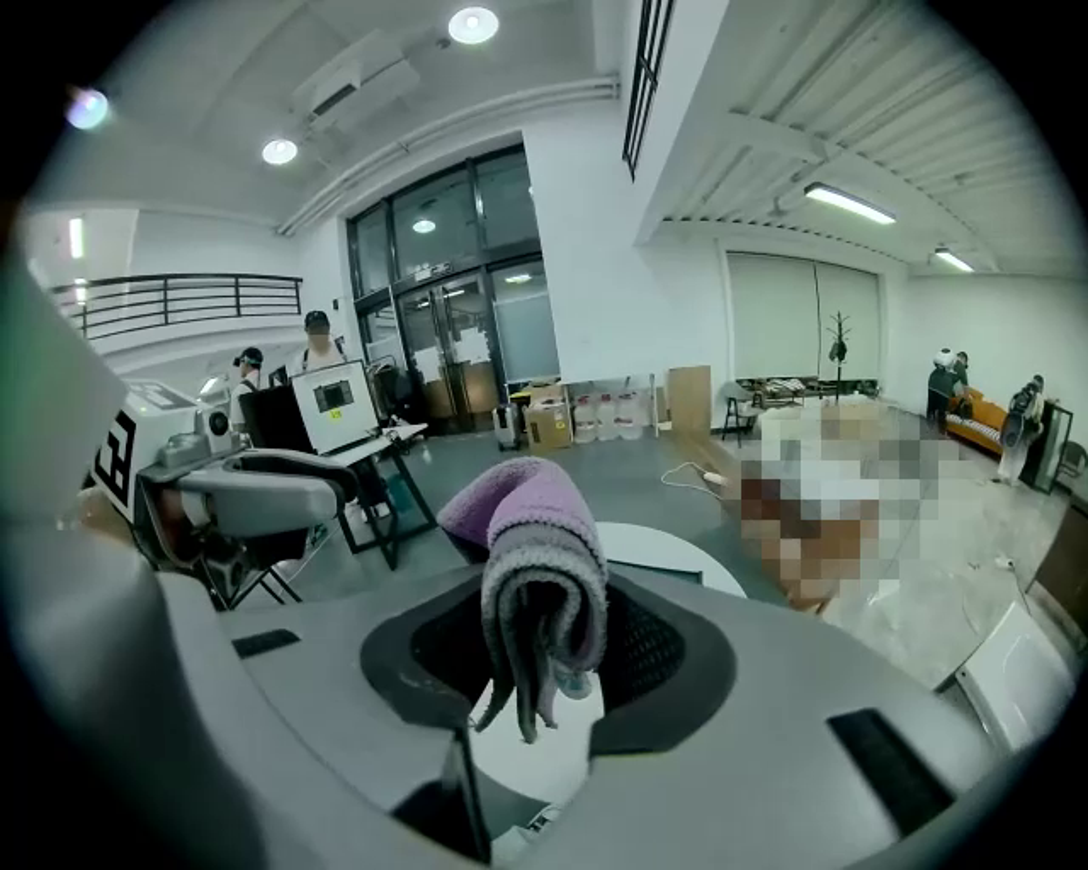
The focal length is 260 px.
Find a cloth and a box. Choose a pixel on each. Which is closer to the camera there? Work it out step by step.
Cloth: at (546, 571), depth ≈ 7.2 cm
Box: at (546, 422), depth ≈ 285.5 cm
Depths: 7.2 < 285.5
Answer: cloth
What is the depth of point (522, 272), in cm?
322.5
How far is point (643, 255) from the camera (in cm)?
270.5
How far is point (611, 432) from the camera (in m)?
2.94
